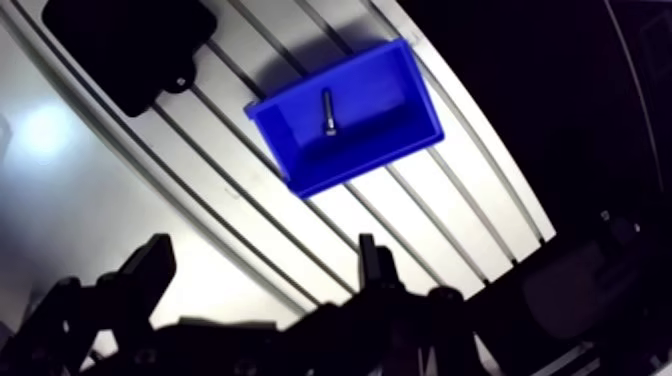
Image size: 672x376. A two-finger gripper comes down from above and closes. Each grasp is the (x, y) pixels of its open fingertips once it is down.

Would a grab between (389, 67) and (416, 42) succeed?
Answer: Yes

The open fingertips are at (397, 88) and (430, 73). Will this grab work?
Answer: Yes

